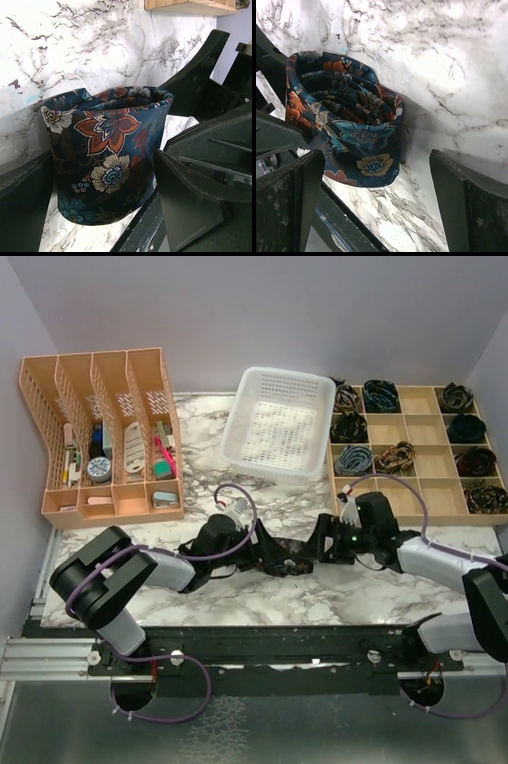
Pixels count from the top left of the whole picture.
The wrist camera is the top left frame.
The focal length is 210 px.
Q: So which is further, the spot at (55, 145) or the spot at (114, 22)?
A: The spot at (114, 22)
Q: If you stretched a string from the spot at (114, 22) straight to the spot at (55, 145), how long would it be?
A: Approximately 5.3 inches
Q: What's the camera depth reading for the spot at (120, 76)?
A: Approximately 8.3 inches
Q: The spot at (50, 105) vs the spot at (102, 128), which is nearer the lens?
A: The spot at (102, 128)
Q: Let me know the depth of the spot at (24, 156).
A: Approximately 5.1 inches
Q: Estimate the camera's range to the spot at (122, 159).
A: Approximately 4.7 inches
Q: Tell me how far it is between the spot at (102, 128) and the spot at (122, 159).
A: Approximately 0.9 inches
